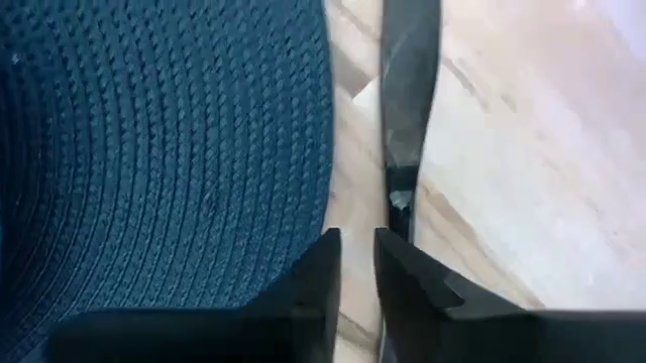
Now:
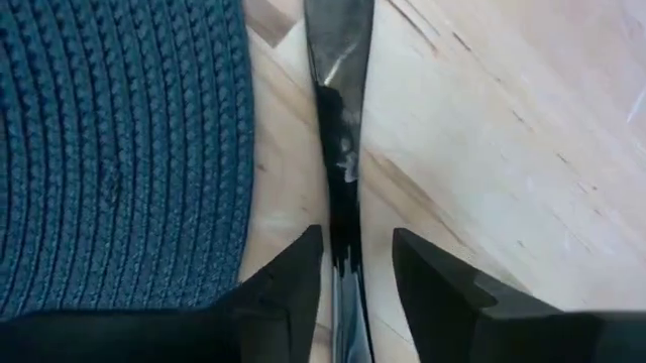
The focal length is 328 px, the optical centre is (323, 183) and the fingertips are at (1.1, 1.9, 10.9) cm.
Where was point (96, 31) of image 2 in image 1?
[214, 78]
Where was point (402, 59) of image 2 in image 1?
[457, 112]
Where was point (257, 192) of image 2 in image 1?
[329, 216]
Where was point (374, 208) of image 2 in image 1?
[426, 238]
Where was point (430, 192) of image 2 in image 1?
[476, 227]
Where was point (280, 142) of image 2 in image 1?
[351, 175]
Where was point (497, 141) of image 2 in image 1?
[534, 186]
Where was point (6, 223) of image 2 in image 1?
[124, 227]
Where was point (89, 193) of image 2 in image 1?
[191, 207]
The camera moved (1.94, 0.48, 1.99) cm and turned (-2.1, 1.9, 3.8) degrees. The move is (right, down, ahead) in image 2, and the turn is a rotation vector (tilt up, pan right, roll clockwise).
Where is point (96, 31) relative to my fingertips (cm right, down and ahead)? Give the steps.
Same point in image 1: (214, 78)
Lens distortion: small
Without the rotation = (214, 78) rotated by (2.1, -1.9, -3.8) degrees = (193, 71)
Shift in x = 193 − 96 = 97 px
Pixels from centre = 193 − 323 = -130 px
Depth = (focal length × move right − pixels from centre × move ahead) ÷ shift = (328 × 1.94 − (-130) × 1.99) ÷ 97 = (636.32 − (-258.7)) ÷ 97 = 895.02 ÷ 97 = 9.2 cm
Right of the camera = (x − centre x) × depth ÷ focal length = (96 − 323) × 9.2 ÷ 328 = -6.4 cm
Down from the camera = (y − centre y) × depth ÷ focal length = (31 − 183) × 9.2 ÷ 328 = -4.3 cm
From the fingertips = (right, down, depth) − fingertips = (-6.4, -4.3, 9.2) − (1.1, 1.9, 10.9) = (-7.5, -6.2, -1.7) cm
Between the fingers? no
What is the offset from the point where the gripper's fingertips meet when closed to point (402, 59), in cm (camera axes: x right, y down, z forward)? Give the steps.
Same point in image 1: (457, 112)
Lens distortion: small
Without the rotation = (457, 112) rotated by (2.1, -1.9, -3.8) degrees = (440, 92)
Shift in x = 440 − 402 = 38 px
Pixels from centre = 440 − 323 = 117 px
Depth = (focal length × move right − pixels from centre × move ahead) ÷ shift = (328 × 1.94 − 117 × 1.99) ÷ 38 = (636.32 − 232.83) ÷ 38 = 403.49 ÷ 38 = 10.6 cm
Right of the camera = (x − centre x) × depth ÷ focal length = (402 − 323) × 10.6 ÷ 328 = 2.6 cm
Down from the camera = (y − centre y) × depth ÷ focal length = (59 − 183) × 10.6 ÷ 328 = -4.0 cm
From the fingertips = (right, down, depth) − fingertips = (2.6, -4.0, 10.6) − (1.1, 1.9, 10.9) = (1.5, -5.9, -0.3) cm
Between the fingers? no
